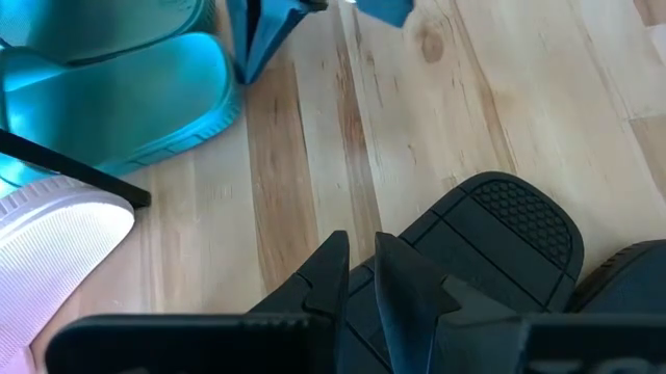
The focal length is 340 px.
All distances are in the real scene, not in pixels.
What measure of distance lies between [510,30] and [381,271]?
10.09 inches

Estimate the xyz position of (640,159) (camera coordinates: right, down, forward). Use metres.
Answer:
(0.207, -0.021, 0.227)

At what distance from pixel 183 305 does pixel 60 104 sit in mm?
178

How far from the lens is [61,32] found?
0.270m

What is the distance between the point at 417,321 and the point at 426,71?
231 millimetres

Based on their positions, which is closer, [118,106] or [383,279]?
[383,279]

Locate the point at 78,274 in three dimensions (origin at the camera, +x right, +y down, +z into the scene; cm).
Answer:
(-17.8, 5.9, 23.1)

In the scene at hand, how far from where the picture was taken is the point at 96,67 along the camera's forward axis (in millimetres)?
257

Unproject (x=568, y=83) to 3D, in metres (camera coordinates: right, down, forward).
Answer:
(0.172, -0.079, 0.246)

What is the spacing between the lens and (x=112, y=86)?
25.1 cm

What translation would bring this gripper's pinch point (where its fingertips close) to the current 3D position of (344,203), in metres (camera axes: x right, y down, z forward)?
(-0.004, -0.010, 0.128)

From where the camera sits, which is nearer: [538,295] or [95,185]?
[538,295]

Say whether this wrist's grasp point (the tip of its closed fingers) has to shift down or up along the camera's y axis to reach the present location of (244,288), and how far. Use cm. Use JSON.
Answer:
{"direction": "down", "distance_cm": 4.7}

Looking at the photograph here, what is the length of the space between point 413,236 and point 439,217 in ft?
0.062

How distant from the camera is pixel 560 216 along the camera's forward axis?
0.192 metres

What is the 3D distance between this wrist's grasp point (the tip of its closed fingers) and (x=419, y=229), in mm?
87

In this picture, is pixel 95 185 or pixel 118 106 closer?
pixel 95 185

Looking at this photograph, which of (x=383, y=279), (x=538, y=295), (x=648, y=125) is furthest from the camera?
(x=648, y=125)

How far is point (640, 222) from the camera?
216 millimetres

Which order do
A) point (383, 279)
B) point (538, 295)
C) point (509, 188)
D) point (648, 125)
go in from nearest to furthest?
1. point (383, 279)
2. point (538, 295)
3. point (509, 188)
4. point (648, 125)

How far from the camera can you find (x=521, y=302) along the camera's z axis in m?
0.169

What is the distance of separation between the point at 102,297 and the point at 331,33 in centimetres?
26.5

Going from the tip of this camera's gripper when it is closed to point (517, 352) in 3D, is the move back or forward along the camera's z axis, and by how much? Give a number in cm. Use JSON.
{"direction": "back", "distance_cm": 7.1}

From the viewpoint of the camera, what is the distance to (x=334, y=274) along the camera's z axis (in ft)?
0.243

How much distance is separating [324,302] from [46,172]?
0.726 feet

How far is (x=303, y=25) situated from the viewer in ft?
0.926

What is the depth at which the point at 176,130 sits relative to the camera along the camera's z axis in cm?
23.9
